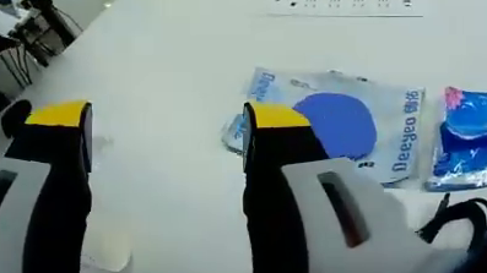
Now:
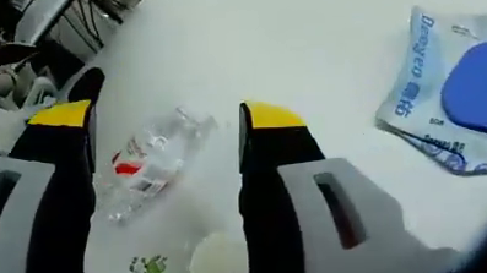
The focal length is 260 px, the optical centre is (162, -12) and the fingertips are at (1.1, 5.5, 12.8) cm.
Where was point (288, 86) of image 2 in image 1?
[165, 119]
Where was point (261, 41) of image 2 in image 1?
[152, 86]
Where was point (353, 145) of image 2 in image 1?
[204, 162]
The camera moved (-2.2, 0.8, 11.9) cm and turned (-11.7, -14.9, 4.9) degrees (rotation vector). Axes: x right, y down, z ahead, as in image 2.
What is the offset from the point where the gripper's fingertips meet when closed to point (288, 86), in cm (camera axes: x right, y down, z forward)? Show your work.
Match in image 1: (165, 119)
Lens distortion: too large to triangulate
Depth by eye ≈ 22.2 cm
Right of the camera ≈ 12.5 cm
Down from the camera ≈ 9.7 cm
Offset = (right, down, depth) − fingertips = (12.5, 9.7, 22.2) − (1.1, 5.5, 12.8) = (11.4, 4.2, 9.4) cm
If I closed now, would that point be between the fingertips? no
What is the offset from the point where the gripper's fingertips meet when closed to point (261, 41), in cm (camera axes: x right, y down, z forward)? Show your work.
Match in image 1: (152, 86)
Lens distortion: too large to triangulate
Depth by eye ≈ 28.8 cm
Right of the camera ≈ 11.8 cm
Down from the camera ≈ 6.3 cm
Offset = (right, down, depth) − fingertips = (11.8, 6.3, 28.8) − (1.1, 5.5, 12.8) = (10.7, 0.8, 16.0) cm
If I closed now, would that point be between the fingertips? no
